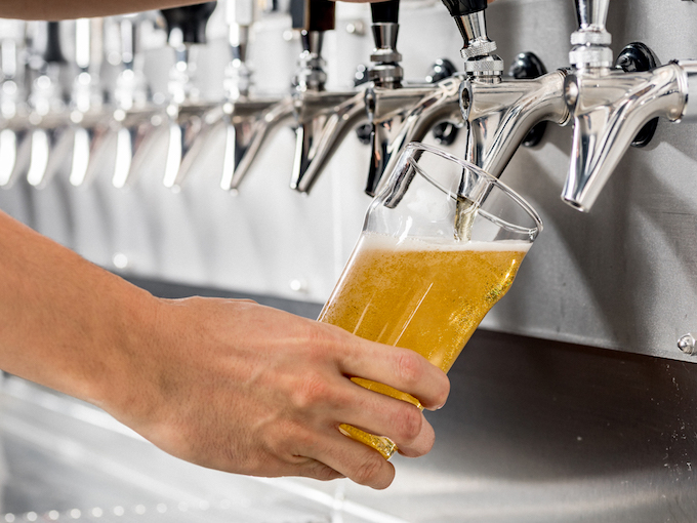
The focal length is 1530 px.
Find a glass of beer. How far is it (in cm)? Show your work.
Location: (428, 263)
Endpoints: (342, 429), (478, 167)
Size in pixels = sqrt((478 - 342)^2 + (429 - 167)^2) = 295 px
Real size: about 15.4 cm
Depth = focal length * real size / size in pixels = 1530 * 15.4 / 295 = 79.9 cm
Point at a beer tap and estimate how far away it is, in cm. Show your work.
Location: (320, 105)
Endpoints: (308, 193), (322, 0)
Size in pixels = sqrt((322 - 308)^2 + (193 - 0)^2) = 194 px
Real size: about 13.1 cm
Depth = focal length * real size / size in pixels = 1530 * 13.1 / 194 = 103.3 cm
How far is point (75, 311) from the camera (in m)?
0.761
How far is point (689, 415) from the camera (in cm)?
93.1
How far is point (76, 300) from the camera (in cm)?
76.3
